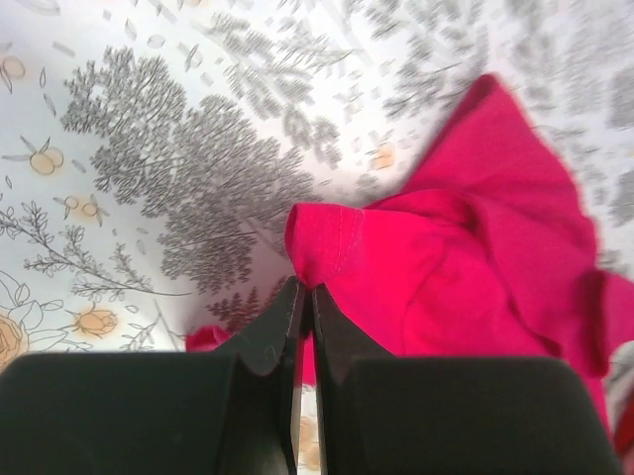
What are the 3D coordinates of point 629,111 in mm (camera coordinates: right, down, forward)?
(276, -112, 331)

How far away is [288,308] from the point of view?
0.358ft

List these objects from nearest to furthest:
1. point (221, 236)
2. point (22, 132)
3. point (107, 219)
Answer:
point (22, 132), point (107, 219), point (221, 236)

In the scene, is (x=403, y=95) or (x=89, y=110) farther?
(x=403, y=95)

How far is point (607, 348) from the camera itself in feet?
1.11

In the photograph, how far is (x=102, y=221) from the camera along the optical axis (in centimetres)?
20.9

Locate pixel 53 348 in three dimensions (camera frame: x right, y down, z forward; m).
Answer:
(-0.146, 0.062, 0.220)

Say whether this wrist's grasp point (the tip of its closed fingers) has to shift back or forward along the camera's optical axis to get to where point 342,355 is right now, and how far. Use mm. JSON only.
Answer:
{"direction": "back", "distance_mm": 72}

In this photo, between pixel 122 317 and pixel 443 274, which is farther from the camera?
pixel 443 274

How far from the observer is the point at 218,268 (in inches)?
9.48

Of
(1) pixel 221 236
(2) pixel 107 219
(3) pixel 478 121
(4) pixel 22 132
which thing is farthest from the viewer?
(3) pixel 478 121

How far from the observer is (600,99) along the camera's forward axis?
314 mm

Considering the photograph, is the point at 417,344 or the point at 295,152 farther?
the point at 417,344

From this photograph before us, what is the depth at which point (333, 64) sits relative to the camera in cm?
22.8

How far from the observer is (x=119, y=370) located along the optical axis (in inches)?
1.30

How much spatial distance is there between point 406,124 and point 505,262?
0.441 feet

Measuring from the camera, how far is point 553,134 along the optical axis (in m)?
0.31

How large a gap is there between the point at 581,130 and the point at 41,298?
16.00 inches

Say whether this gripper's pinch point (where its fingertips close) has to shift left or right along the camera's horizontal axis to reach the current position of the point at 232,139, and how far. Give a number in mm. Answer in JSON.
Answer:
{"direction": "left", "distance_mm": 42}

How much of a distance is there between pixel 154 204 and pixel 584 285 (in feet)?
1.16

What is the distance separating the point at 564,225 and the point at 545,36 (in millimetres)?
147

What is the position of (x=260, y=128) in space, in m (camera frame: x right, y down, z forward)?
(-0.028, -0.065, 0.224)

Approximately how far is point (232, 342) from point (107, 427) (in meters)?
0.06

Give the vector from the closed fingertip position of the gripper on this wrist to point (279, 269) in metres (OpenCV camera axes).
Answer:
(-0.018, 0.001, 0.107)

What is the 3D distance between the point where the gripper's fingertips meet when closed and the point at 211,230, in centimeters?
10.3

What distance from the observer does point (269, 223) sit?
0.24 meters
